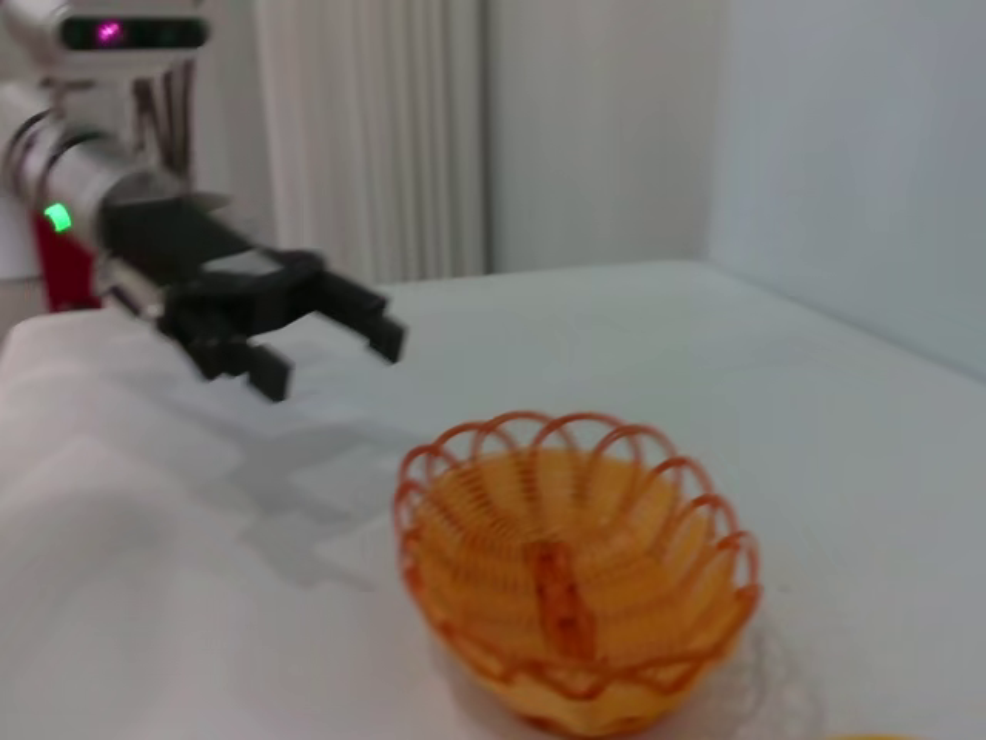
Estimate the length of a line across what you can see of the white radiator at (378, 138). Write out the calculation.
True span ≈ 38.2 cm
Endpoints: (272, 142), (481, 136)
Span in the image = √((481 - 272)² + (142 - 136)²) = 209 px
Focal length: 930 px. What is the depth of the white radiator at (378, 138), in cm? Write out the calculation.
Distance = focal length × true span / span in the image = 930 × 38.2 / 209 = 170.0 cm
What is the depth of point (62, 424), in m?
0.522
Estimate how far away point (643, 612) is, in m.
0.341
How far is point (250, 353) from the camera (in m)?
0.381
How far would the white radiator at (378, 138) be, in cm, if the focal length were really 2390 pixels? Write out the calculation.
Distance = focal length × true span / span in the image = 2390 × 38.2 / 209 = 436.8 cm
